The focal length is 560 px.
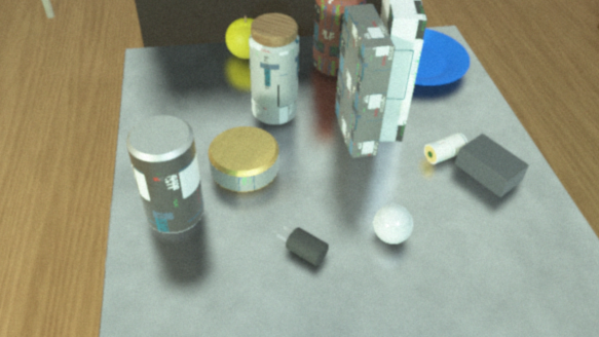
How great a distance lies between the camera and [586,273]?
1.978 feet

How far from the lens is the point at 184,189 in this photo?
58.2 centimetres

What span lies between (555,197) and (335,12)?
14.40 inches

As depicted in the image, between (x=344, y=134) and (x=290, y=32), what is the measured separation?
155 mm

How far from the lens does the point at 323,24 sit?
2.524ft

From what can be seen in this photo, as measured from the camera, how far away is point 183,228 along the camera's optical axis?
62.2 centimetres

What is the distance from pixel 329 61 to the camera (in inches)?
31.73

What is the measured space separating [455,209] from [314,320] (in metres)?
0.221

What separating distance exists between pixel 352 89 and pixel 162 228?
26.9cm

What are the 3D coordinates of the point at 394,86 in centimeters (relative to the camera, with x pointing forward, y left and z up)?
(66.9, -11.4, 9.9)

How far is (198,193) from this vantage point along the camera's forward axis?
61.2cm

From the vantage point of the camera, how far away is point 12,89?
1.809m

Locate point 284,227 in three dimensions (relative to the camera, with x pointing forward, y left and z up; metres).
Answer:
(0.624, 0.017, -0.065)

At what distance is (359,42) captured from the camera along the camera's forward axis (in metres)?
0.610

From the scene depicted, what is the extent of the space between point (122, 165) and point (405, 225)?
35.1cm

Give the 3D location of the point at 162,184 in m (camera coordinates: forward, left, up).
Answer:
(0.564, 0.136, -0.016)

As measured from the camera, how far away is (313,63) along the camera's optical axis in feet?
2.746
